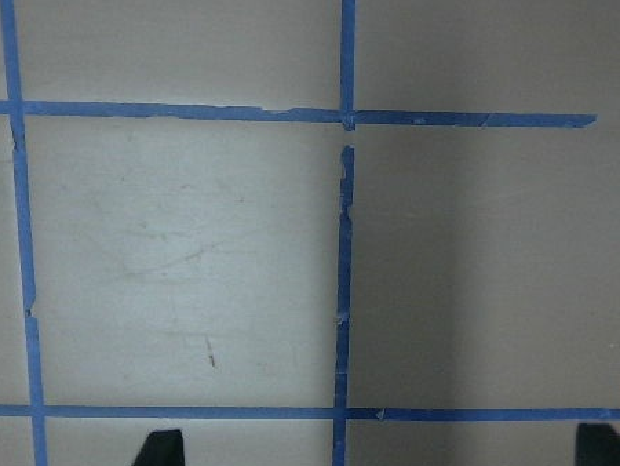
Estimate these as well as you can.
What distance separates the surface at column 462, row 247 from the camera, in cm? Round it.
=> 49 centimeters
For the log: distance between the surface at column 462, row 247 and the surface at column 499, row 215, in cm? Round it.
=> 4 centimeters
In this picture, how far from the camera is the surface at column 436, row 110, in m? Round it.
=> 0.47 meters
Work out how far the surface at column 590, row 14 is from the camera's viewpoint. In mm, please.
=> 449 millimeters
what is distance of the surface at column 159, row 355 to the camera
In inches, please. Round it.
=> 20 inches
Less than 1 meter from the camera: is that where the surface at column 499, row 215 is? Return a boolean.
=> true
